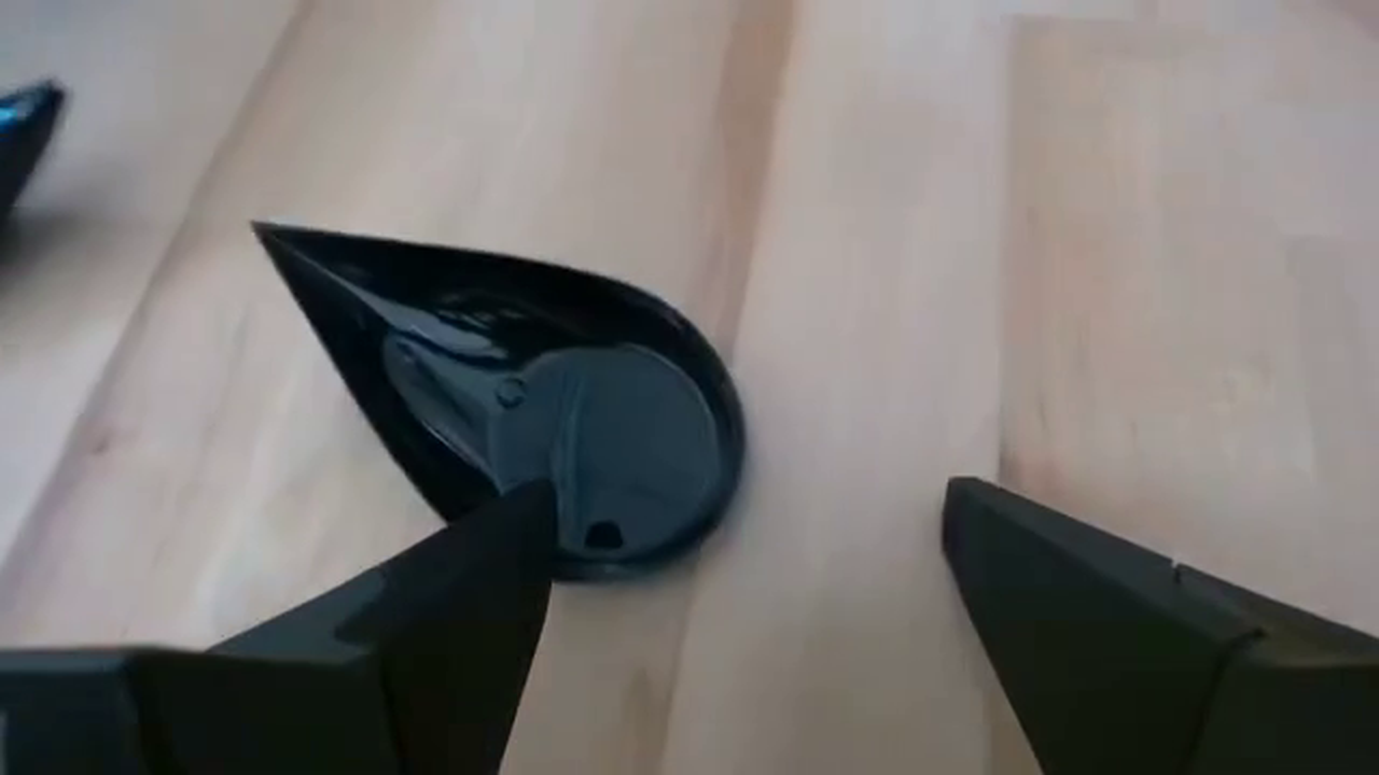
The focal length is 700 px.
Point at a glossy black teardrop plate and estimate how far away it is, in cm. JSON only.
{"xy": [528, 373], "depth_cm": 11.5}
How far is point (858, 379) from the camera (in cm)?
12.4
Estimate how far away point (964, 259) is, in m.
0.130
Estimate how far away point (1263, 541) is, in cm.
10.5
